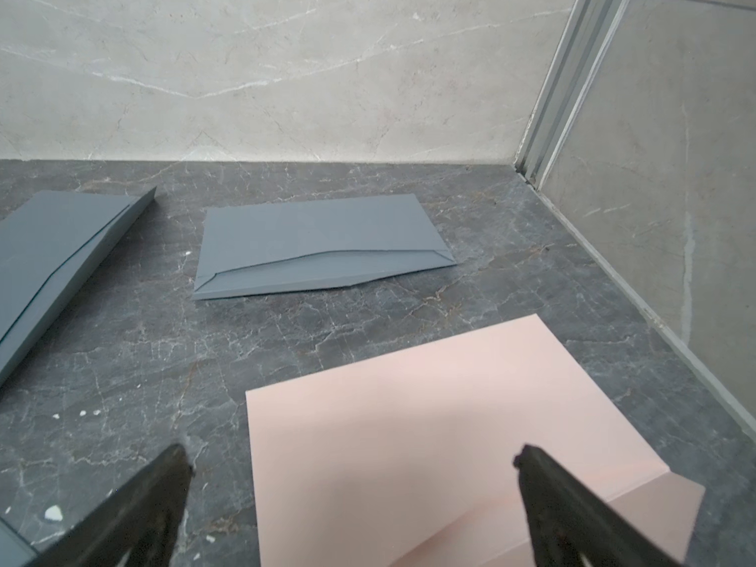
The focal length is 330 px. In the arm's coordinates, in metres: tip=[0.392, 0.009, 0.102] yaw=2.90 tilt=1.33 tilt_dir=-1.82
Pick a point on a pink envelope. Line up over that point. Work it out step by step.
Pink envelope: pixel (442, 409)
Spot straight below the gripper: (348, 545)
Gap right in the image ≈ 0.054 m
Gap up in the image ≈ 0.064 m
Image right, in the arm's axes = (cos(yaw), sin(yaw)) = (cos(2.90), sin(2.90)) = (-0.971, 0.239)
Image up, in the arm's axes = (-sin(yaw), cos(yaw)) = (-0.239, -0.971)
Move = gap right × image right + gap up × image up = 0.054 × (-0.971, 0.239) + 0.064 × (-0.239, -0.971) = (-0.068, -0.049) m
New position = tip + move = (0.392, 0.009) + (-0.068, -0.049) = (0.324, -0.040) m
Distance to move = √((-0.068)² + (-0.049)²) = 0.084 m
Lined up before moving (within 0.02 m)? 0.084 ≥ 0.02, so no
